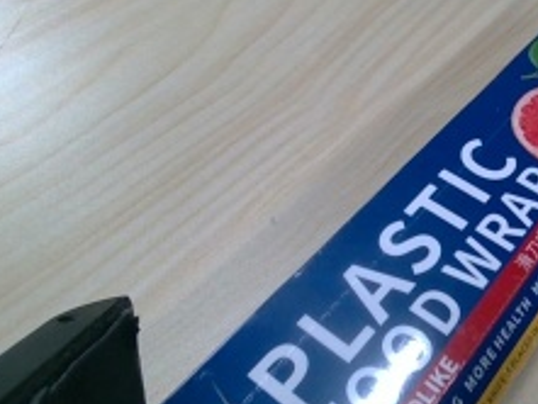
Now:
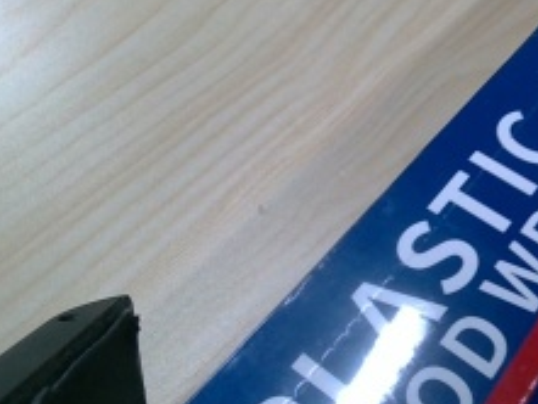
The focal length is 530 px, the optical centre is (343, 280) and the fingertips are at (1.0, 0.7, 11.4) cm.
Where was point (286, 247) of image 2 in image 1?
[293, 251]
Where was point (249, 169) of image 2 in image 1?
[263, 187]
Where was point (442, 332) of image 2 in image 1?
[411, 301]
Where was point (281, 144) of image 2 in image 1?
[291, 167]
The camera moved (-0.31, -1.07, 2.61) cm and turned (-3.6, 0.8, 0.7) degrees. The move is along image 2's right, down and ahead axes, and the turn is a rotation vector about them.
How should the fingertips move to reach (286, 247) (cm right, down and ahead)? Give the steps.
In image 1: (293, 251)
Lens distortion: small
With the camera's turn undone = (293, 251) rotated by (3.6, -0.8, -0.7) degrees = (285, 218)
Parallax in y = 218 - 247 = -29 px
Pixels from centre = 218 - 280 = -62 px
Depth = (focal length * move down - pixels from centre * move ahead) / parallax = (530 * (-1.07) - (-62) * 2.61) / (-29) = (-567.1 - (-161.82)) / (-29) = -405.28 / (-29) = 14.0 cm
Right of the camera = (x - centre x) * depth / focal length = (286 - 343) * 14.0 / 530 = -1.5 cm
Down from the camera = (y - centre y) * depth / focal length = (247 - 280) * 14.0 / 530 = -0.9 cm
Offset = (right, down, depth) - fingertips = (-1.5, -0.9, 14.0) - (1.0, 0.7, 11.4) = (-2.5, -1.6, 2.6) cm
Between the fingers? no
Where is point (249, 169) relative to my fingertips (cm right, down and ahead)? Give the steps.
In image 1: (263, 187)
Lens distortion: small
With the camera's turn undone = (263, 187) rotated by (3.6, -0.8, -0.7) degrees = (253, 153)
Parallax in y = 153 - 169 = -16 px
Pixels from centre = 153 - 280 = -127 px
Depth = (focal length * move down - pixels from centre * move ahead) / parallax = (530 * (-1.07) - (-127) * 2.61) / (-16) = (-567.1 - (-331.47)) / (-16) = -235.63 / (-16) = 14.7 cm
Right of the camera = (x - centre x) * depth / focal length = (249 - 343) * 14.7 / 530 = -2.6 cm
Down from the camera = (y - centre y) * depth / focal length = (169 - 280) * 14.7 / 530 = -3.1 cm
Offset = (right, down, depth) - fingertips = (-2.6, -3.1, 14.7) - (1.0, 0.7, 11.4) = (-3.6, -3.8, 3.3) cm
Between the fingers? no
